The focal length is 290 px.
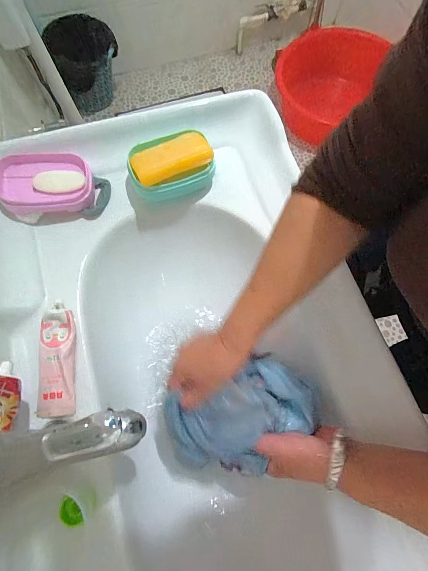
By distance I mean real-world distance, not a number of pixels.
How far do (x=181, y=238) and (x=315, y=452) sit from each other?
1.101 feet

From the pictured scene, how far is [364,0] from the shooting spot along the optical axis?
1.362 metres

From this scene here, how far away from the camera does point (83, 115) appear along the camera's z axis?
126.1 centimetres

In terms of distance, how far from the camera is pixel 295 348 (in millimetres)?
391

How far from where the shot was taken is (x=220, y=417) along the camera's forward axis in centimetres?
32.2

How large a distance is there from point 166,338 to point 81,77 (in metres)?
1.199

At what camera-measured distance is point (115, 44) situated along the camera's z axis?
3.731 feet

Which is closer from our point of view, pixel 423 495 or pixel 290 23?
pixel 423 495

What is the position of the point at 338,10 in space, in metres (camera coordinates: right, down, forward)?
(0.566, -1.261, 1.366)

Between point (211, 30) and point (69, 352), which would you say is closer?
point (69, 352)

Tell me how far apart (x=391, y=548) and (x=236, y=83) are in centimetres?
169.3

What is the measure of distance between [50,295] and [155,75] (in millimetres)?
1374

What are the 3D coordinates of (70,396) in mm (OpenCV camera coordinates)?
(-168, 130, 333)

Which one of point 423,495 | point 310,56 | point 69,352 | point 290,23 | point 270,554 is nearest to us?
point 423,495

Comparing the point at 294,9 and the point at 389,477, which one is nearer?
the point at 389,477

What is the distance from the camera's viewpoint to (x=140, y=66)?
130.0cm

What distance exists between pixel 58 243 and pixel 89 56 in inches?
42.60

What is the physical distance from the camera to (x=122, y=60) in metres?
1.203

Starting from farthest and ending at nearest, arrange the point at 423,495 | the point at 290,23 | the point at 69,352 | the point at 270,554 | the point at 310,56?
the point at 290,23, the point at 310,56, the point at 270,554, the point at 69,352, the point at 423,495

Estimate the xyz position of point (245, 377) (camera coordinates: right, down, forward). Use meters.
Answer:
(0.034, 0.102, 0.322)

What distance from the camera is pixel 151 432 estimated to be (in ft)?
1.400

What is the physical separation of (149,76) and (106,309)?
1.354 meters

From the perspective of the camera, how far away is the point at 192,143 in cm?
40.0
